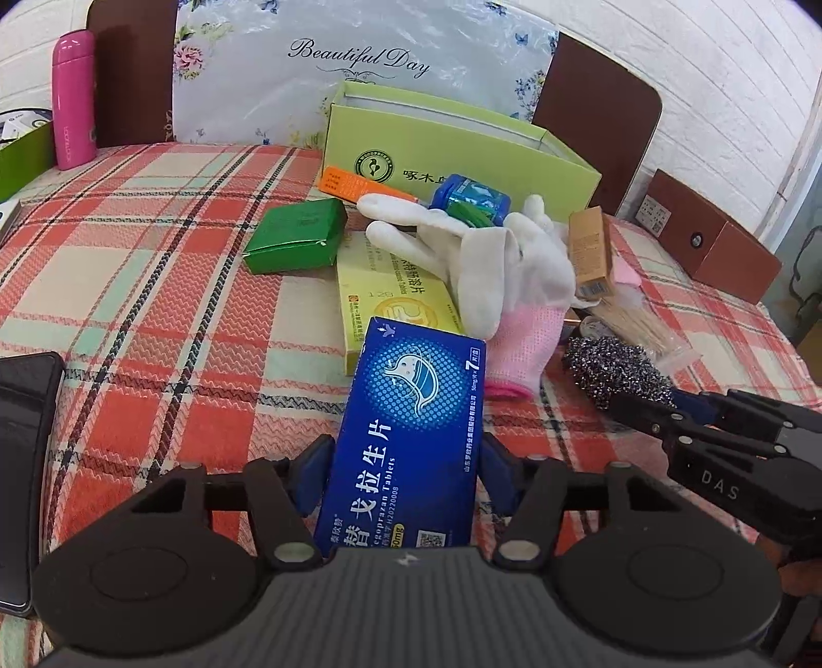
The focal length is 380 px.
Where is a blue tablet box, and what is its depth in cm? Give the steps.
Position in the image: (404, 469)
Edge pixels: (340, 433), (475, 463)
Size in the image = √((475 - 340)² + (463 - 433)²) = 138 px
Physical size ≈ 5.2 cm
Depth = focal length · physical size / size in the image = 380 · 5.2 / 138 = 14.3 cm
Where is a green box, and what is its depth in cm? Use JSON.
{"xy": [406, 140], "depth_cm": 30.2}
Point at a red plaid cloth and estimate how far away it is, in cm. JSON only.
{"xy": [192, 358], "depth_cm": 18.2}
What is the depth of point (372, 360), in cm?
15.5
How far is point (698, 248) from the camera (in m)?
0.427
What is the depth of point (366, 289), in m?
0.223
